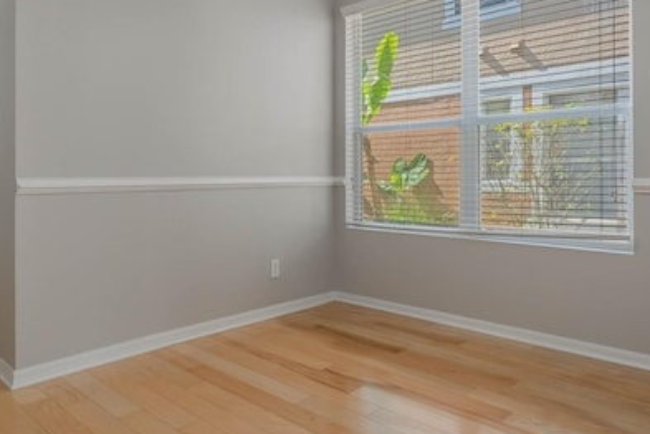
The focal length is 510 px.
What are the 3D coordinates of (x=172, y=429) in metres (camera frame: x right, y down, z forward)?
(-0.58, 0.79, 1.90)

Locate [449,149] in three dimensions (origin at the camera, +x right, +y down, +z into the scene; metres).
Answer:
(0.77, -0.44, 3.36)

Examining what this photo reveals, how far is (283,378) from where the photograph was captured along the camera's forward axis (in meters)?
2.44

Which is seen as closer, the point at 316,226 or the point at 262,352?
the point at 262,352

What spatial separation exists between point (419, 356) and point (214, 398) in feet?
3.71

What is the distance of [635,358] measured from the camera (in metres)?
2.80

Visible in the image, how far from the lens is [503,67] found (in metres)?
3.10

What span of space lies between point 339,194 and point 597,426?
2.20m

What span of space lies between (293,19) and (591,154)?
6.65 ft

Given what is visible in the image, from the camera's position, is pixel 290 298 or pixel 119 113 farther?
pixel 290 298

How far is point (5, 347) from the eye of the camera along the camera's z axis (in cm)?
223

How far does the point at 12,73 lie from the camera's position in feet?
6.86

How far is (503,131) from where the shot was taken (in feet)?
10.3

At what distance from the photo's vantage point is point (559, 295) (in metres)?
3.00

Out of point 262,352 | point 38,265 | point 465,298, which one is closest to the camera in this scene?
point 38,265

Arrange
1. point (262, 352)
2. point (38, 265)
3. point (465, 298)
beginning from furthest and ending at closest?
1. point (465, 298)
2. point (262, 352)
3. point (38, 265)

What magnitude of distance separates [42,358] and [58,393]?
220mm

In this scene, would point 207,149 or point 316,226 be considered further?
point 316,226

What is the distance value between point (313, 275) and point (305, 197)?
0.58 m

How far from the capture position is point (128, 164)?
8.34 feet

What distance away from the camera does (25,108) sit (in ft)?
6.94

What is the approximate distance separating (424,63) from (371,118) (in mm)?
539

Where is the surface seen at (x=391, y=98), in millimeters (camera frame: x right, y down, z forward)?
(449, -842, 3604)
